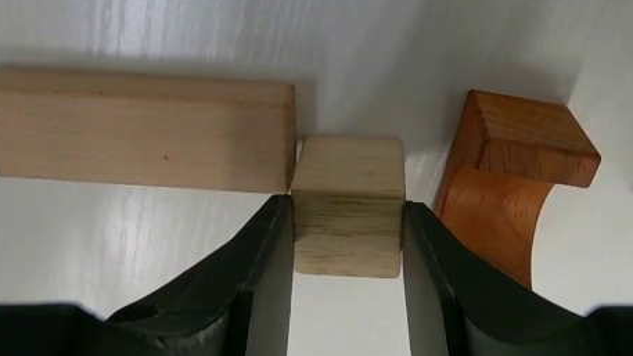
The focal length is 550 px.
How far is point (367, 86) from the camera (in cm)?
15.6
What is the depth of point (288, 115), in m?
0.149
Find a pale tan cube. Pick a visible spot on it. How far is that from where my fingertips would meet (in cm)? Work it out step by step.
Where the fingertips would meet: pixel (346, 214), depth ≈ 14.9 cm
Pale tan cube: pixel (348, 187), depth ≈ 14.1 cm
Ahead = object depth − fingertip depth = 14.1 − 14.9 = -0.8 cm
Right of the fingertips ≈ 0.1 cm
Down from the fingertips ≈ -0.8 cm
Straight-line distance = √(ahead² + right² + down²) = √((-0.8)² + 0.1² + (-0.8)²) = 1.1 cm
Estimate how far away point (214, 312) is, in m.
0.074
